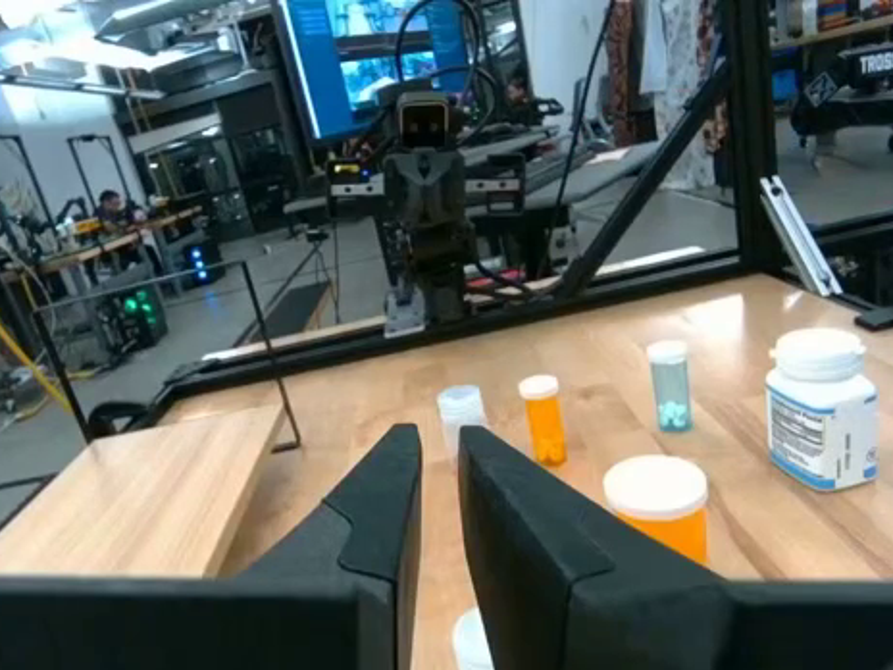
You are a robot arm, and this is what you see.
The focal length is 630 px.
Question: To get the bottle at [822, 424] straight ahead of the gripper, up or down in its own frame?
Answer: Down.

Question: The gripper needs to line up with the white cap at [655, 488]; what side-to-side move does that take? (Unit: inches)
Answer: 4.6 inches right.

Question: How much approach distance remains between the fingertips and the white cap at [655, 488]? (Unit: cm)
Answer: Roughly 14.9 centimeters.

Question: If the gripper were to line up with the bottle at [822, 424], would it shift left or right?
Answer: Right.

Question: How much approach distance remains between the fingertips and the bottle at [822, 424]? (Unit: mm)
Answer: Roughly 208 millimeters.

